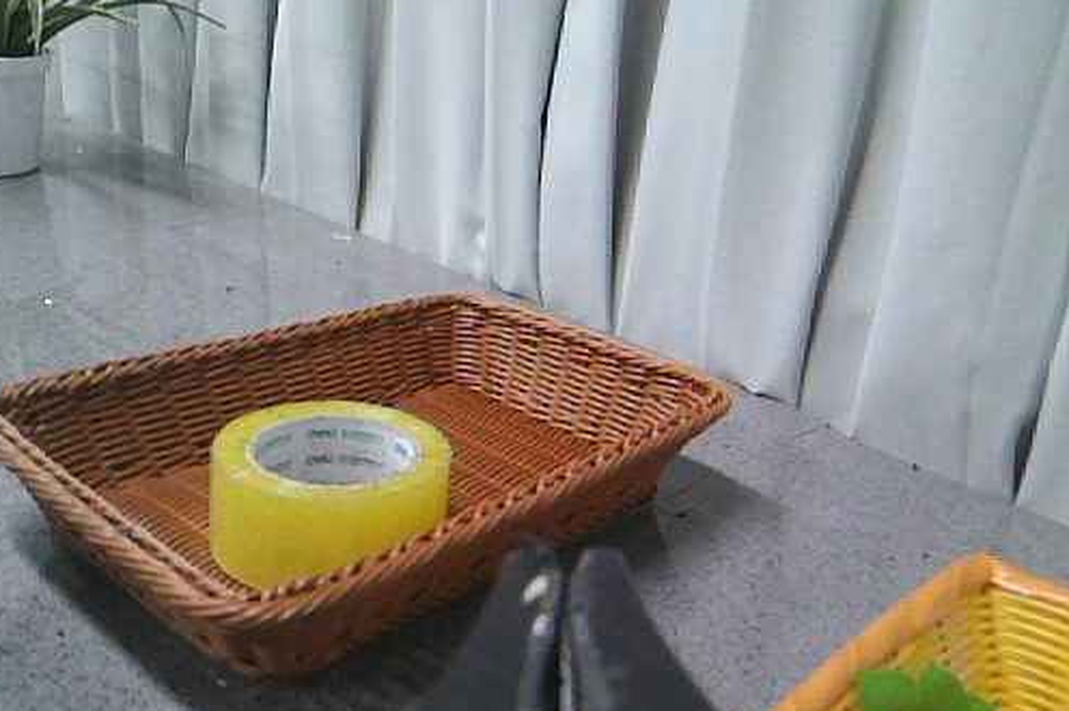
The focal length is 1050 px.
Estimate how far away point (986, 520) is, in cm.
63.5
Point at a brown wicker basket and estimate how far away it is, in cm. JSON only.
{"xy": [565, 423], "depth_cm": 66.2}
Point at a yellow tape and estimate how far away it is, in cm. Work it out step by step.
Location: (345, 500)
Endpoints: (212, 511), (450, 452)
Size in the image = √((450 − 212)² + (511 − 452)²) = 245 px
Physical size ≈ 10.9 cm
Distance = focal length × physical size ÷ size in the image = 1050 × 10.9 ÷ 245 = 46.7 cm
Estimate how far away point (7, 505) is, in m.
0.54
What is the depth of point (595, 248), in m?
0.86
